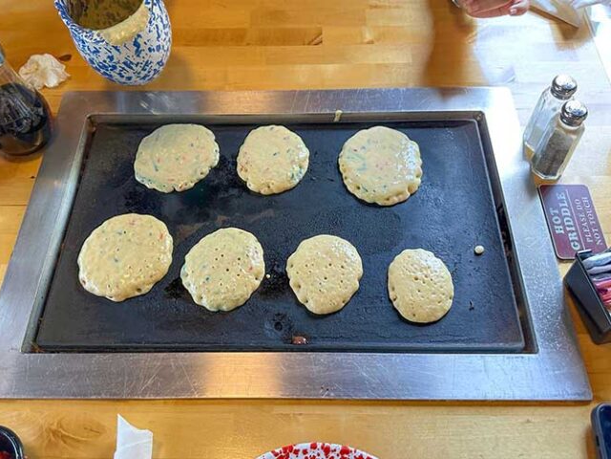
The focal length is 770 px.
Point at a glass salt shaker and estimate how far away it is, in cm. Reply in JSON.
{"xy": [559, 142], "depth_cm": 87.8}
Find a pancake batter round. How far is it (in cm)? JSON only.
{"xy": [125, 256], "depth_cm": 87.1}
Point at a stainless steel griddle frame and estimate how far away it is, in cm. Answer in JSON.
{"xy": [284, 370], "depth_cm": 79.9}
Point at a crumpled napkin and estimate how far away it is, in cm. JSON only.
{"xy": [43, 72], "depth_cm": 104.3}
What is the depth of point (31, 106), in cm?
92.7
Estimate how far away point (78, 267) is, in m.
0.88
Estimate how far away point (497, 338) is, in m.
0.81
